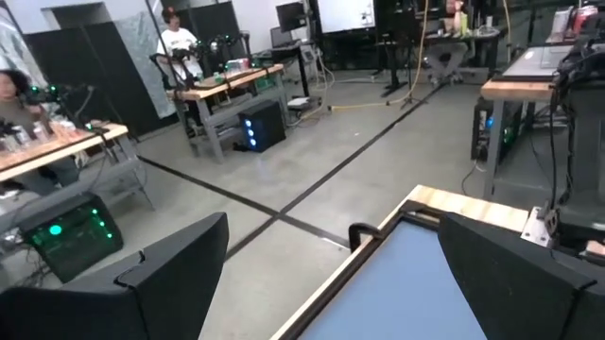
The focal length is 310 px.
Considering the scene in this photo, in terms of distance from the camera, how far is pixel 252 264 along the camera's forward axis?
2031mm

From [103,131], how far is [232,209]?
1.16 metres

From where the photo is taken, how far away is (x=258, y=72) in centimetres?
350.1

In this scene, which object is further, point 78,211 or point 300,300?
point 78,211

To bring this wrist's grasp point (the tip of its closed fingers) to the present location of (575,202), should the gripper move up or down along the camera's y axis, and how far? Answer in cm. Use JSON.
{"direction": "down", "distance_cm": 3.9}

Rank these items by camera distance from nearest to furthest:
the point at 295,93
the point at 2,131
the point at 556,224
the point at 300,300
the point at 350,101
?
the point at 556,224 → the point at 300,300 → the point at 2,131 → the point at 350,101 → the point at 295,93

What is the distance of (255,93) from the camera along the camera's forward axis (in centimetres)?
375.0

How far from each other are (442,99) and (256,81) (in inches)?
95.98

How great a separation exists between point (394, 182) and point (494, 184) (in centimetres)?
83.0

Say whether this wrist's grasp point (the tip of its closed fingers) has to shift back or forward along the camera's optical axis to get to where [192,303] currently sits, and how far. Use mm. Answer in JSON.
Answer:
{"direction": "back", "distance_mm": 29}

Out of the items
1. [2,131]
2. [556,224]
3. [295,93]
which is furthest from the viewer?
[295,93]

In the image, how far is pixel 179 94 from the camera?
130.73 inches

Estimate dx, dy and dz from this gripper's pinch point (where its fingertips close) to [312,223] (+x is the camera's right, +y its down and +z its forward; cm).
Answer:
(4.1, 36.1, 218.3)

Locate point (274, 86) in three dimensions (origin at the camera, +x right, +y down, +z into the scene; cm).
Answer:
(-39.6, -110.2, 390.5)

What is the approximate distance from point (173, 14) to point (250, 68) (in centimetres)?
102.6

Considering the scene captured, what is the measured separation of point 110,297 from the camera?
53 mm

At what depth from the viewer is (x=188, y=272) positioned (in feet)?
0.26

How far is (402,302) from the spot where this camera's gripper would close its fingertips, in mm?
620

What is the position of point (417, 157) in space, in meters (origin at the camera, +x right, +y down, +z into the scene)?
(1.047, -0.144, 2.861)

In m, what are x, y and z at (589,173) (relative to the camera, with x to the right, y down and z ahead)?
(0.538, 0.001, 0.572)

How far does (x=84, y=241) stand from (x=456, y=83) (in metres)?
4.82

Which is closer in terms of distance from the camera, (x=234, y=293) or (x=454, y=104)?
(x=234, y=293)

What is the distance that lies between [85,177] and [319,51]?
429.8cm

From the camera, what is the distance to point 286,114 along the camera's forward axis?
406.2 cm

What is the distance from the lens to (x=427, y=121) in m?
3.51

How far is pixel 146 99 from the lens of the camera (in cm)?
459.1

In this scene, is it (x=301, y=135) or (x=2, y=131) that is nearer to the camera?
(x=2, y=131)
